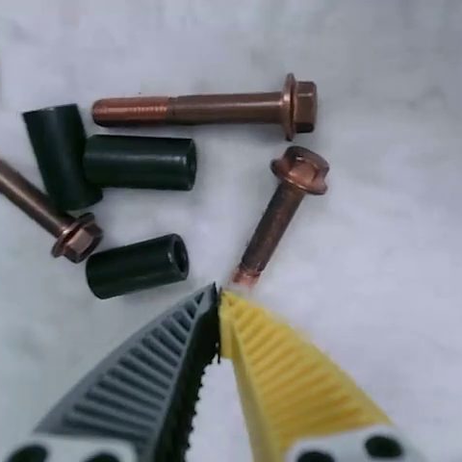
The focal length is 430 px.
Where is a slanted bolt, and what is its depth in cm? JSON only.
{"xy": [22, 192], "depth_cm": 15.1}
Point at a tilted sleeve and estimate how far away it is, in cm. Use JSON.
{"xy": [61, 154], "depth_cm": 13.9}
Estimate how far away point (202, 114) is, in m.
0.134
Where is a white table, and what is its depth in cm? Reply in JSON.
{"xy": [441, 173], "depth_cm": 14.9}
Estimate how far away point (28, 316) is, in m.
0.185
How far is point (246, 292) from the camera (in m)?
0.171
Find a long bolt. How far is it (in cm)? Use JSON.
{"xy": [195, 108], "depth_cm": 13.4}
